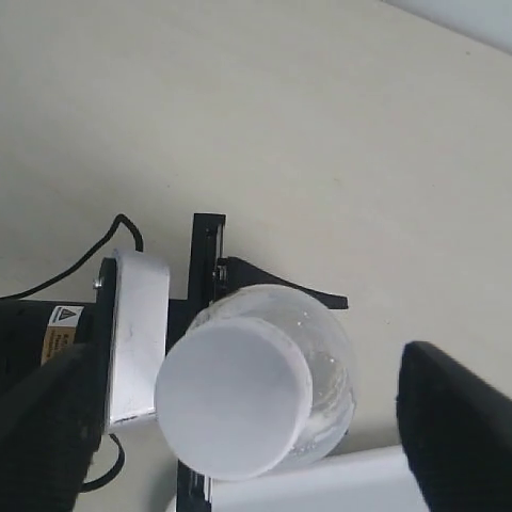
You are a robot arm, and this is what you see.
### What's the image-vertical offset of the bottle from the gripper's line in the wrist camera in mm? Format: JSON Use signs: + is up.
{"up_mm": -11}

### What is the separation between the fingertips and the label in mm? Format: JSON
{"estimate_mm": 186}

### How far ahead of the fingertips is the bottle, measured along the gripper's pointing direction in mm? Format: JSON
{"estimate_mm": 10}

### Give the horizontal offset in the image from the fingertips to the bottle. In mm, please. Format: JSON Count right as positive.
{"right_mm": 1}

